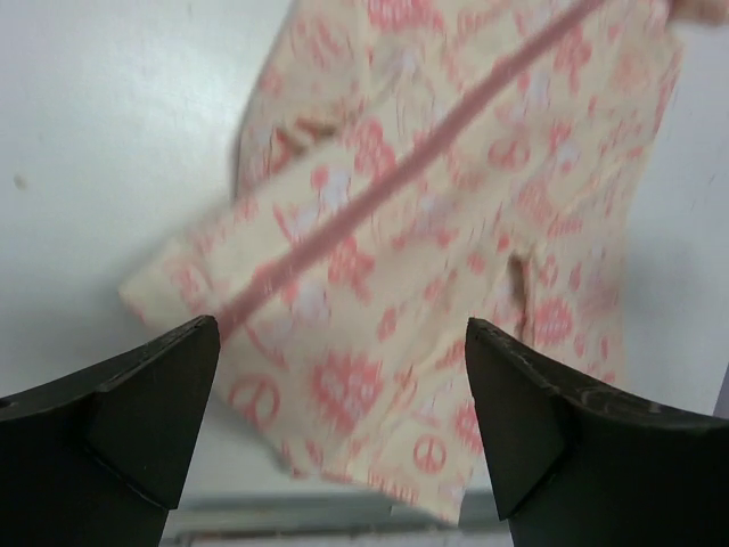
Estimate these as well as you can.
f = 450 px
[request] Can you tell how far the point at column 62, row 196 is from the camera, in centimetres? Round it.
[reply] Looks like 28 centimetres.
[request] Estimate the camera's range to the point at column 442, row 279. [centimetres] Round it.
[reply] 36 centimetres.
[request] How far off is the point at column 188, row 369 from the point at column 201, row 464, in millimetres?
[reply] Approximately 259 millimetres.
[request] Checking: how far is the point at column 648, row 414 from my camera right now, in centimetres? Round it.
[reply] Approximately 7 centimetres.
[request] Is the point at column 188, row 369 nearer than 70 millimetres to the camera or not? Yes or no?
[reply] no
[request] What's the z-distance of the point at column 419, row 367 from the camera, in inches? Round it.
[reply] Roughly 16 inches.
